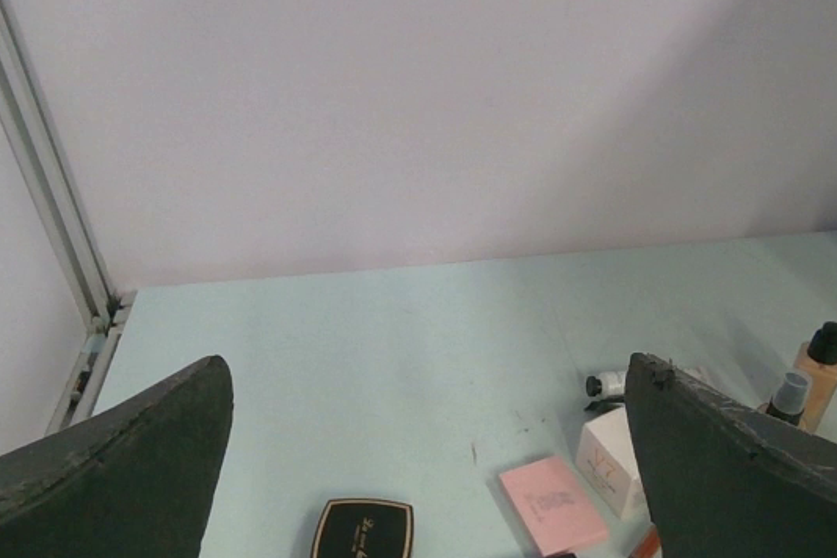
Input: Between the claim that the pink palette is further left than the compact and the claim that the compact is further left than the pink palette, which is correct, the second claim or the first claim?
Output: the second claim
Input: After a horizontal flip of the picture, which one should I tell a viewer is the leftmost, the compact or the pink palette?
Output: the pink palette
